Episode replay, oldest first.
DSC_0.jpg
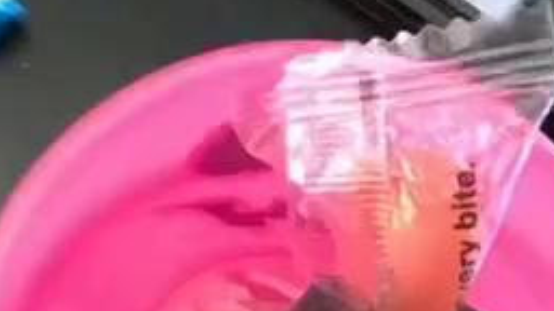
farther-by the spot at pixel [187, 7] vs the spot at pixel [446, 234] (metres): 0.212
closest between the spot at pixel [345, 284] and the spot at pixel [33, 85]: spot at pixel [345, 284]
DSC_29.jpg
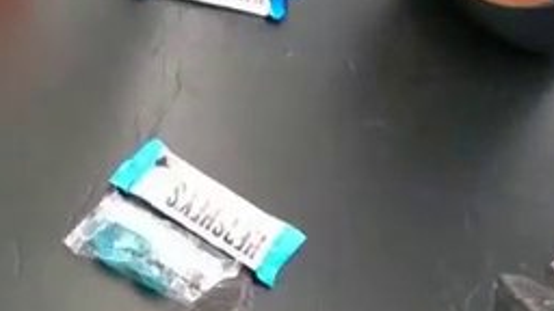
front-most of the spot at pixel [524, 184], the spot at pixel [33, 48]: spot at pixel [33, 48]
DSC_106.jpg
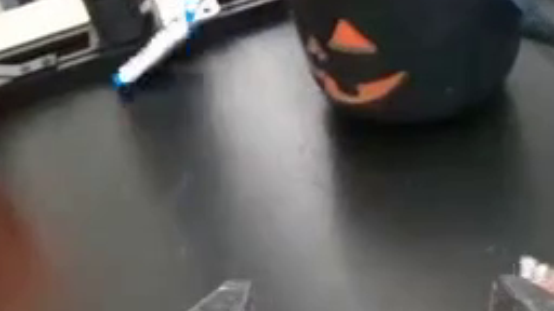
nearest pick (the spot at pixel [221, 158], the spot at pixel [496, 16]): spot at pixel [496, 16]
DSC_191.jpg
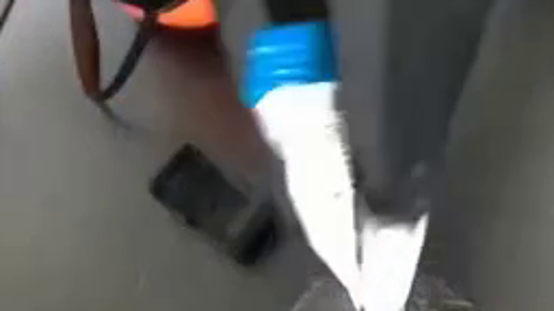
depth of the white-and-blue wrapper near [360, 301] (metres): 0.098
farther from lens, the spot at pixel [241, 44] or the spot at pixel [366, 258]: spot at pixel [241, 44]
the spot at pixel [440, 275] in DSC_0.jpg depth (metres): 0.085
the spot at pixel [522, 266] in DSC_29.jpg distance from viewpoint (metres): 0.395
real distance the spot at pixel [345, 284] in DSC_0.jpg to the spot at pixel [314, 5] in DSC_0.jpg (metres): 0.231
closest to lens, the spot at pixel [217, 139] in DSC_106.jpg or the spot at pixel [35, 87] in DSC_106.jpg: spot at pixel [217, 139] in DSC_106.jpg
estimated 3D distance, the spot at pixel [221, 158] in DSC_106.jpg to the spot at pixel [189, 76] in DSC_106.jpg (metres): 0.117
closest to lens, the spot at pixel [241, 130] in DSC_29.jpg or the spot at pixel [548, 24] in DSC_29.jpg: spot at pixel [241, 130] in DSC_29.jpg
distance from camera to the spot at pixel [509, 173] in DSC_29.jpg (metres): 0.430
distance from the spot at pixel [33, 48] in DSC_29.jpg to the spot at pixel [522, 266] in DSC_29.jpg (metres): 0.292
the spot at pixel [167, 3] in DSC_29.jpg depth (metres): 0.414
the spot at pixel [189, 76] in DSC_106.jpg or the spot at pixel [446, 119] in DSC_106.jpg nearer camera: spot at pixel [446, 119] in DSC_106.jpg
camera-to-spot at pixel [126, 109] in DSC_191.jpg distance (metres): 0.418
